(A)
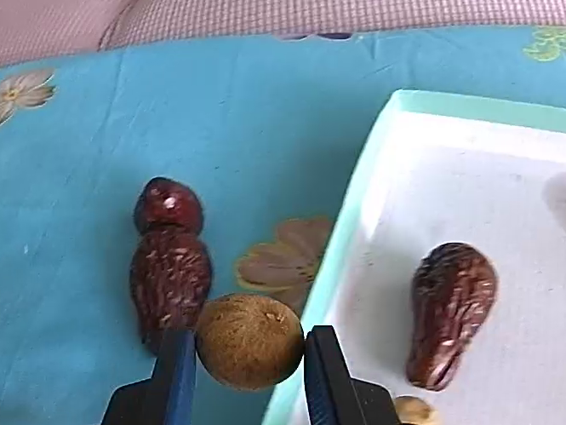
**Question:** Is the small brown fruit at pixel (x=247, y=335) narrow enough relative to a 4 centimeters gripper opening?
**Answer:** yes

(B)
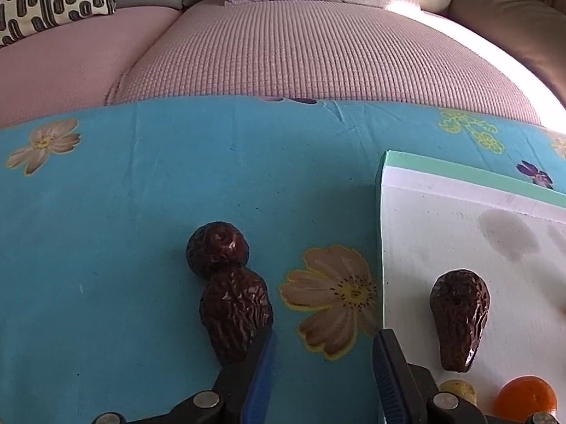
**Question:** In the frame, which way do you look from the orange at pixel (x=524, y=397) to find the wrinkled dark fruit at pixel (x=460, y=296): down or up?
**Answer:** up

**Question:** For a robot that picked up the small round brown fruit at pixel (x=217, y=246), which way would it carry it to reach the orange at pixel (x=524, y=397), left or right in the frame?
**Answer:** right

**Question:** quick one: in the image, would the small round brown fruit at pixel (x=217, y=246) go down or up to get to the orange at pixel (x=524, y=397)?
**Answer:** down

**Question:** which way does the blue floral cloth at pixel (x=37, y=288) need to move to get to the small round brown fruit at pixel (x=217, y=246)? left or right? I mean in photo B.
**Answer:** right

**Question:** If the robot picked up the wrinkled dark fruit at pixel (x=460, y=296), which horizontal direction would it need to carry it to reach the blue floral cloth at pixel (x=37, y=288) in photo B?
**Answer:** left

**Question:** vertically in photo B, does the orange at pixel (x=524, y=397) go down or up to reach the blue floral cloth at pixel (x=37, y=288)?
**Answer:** up

